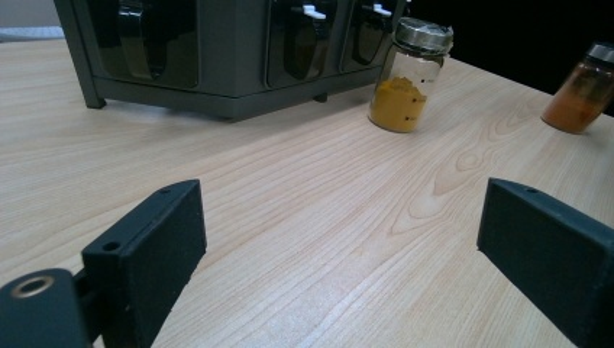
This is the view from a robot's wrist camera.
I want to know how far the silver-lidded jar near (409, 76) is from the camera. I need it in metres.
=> 0.274 m.
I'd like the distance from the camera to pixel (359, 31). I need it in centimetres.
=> 31.3 cm.
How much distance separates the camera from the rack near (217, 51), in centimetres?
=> 22.8 cm.
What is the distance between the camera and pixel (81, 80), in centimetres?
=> 23.9 cm.
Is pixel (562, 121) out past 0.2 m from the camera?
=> Yep.
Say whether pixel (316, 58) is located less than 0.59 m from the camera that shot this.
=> Yep.
